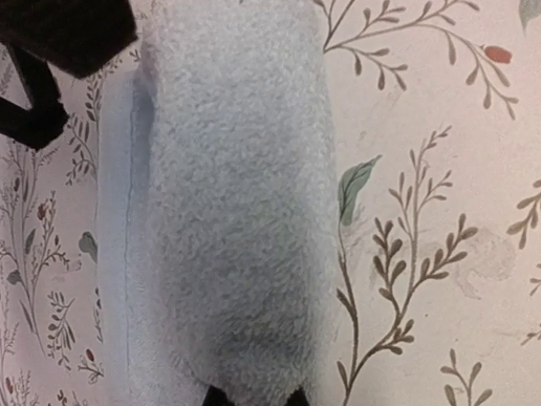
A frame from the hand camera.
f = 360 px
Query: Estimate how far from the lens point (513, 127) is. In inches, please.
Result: around 4.0 in
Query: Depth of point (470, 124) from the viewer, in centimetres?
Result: around 10.8 cm
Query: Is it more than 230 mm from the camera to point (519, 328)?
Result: no
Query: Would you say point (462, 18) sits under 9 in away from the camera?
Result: yes
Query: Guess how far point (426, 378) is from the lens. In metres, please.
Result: around 0.104 m
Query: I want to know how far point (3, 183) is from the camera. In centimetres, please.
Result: around 24.6 cm
